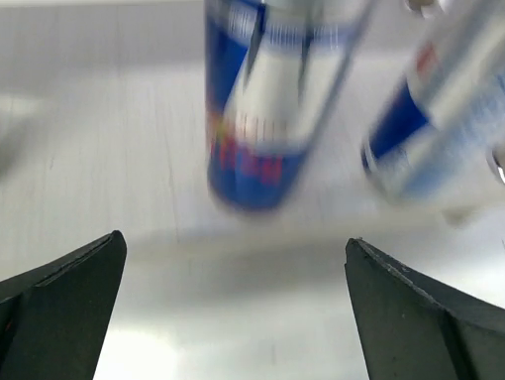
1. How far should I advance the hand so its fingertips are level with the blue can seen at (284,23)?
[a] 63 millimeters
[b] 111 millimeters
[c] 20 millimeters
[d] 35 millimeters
c
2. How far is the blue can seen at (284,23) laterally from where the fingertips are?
Right 15 millimeters.
